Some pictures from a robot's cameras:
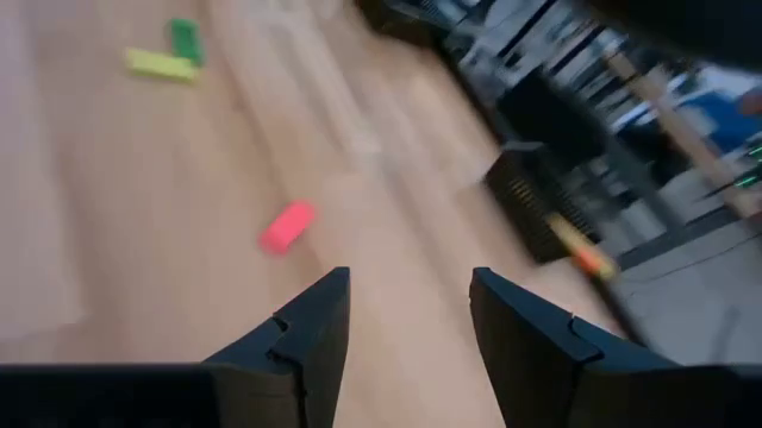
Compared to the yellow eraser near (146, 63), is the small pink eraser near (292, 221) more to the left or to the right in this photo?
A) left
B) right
B) right

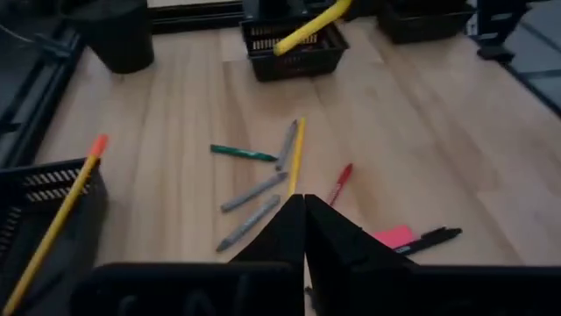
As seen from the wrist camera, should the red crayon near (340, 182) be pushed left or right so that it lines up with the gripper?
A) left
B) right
A) left

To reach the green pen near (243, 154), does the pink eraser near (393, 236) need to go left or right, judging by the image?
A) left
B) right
A) left

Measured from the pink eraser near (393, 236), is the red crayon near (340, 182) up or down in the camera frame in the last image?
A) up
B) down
A) up

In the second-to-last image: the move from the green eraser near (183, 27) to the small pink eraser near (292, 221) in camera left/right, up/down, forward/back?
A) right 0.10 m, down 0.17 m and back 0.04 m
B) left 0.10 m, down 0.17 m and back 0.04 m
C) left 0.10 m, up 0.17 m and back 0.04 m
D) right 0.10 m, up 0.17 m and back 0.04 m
A) right 0.10 m, down 0.17 m and back 0.04 m

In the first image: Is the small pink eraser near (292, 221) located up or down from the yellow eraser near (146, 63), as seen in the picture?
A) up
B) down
B) down

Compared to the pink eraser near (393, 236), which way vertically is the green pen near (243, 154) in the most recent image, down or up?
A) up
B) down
A) up

